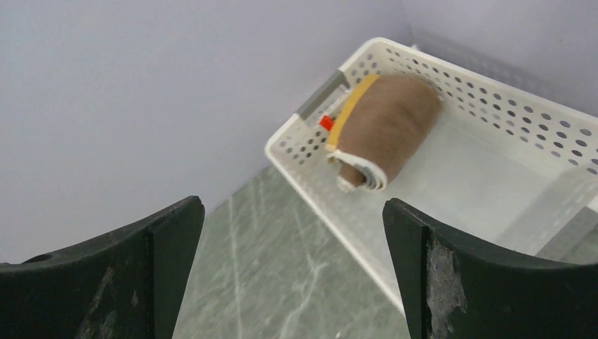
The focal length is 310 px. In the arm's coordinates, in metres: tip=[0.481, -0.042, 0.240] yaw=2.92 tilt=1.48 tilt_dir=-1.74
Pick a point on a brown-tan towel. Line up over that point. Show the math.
Brown-tan towel: at (385, 121)
Where the gripper would land: (383, 278)
Offset right in the image ≈ 0.024 m
Offset up in the image ≈ 0.170 m
Image right, in the arm's axes = (cos(yaw), sin(yaw)) = (cos(2.92), sin(2.92)) = (-0.976, 0.220)
Image up, in the arm's axes = (-sin(yaw), cos(yaw)) = (-0.220, -0.976)
Move = offset right · image right + offset up · image up = 0.024 · (-0.976, 0.220) + 0.170 · (-0.220, -0.976) = (-0.061, -0.161) m
Target = tip + move = (0.481, -0.042) + (-0.061, -0.161) = (0.420, -0.203) m
Distance to move = √((-0.061)² + (-0.161)²) = 0.172 m
Lined up to begin with (within 0.02 m)? 0.172 ≥ 0.02, so no
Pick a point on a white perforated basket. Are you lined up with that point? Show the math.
White perforated basket: at (499, 176)
Where the gripper would land: (383, 278)
Offset right in the image ≈ 0.118 m
Offset up in the image ≈ 0.107 m
Image right, in the arm's axes = (cos(yaw), sin(yaw)) = (cos(2.92), sin(2.92)) = (-0.976, 0.220)
Image up, in the arm's axes = (-sin(yaw), cos(yaw)) = (-0.220, -0.976)
Move = offset right · image right + offset up · image up = 0.118 · (-0.976, 0.220) + 0.107 · (-0.220, -0.976) = (-0.139, -0.078) m
Target = tip + move = (0.481, -0.042) + (-0.139, -0.078) = (0.342, -0.120) m
Distance to move = √((-0.139)² + (-0.078)²) = 0.159 m
Lined up (within 0.02 m)? 0.159 ≥ 0.02, so no
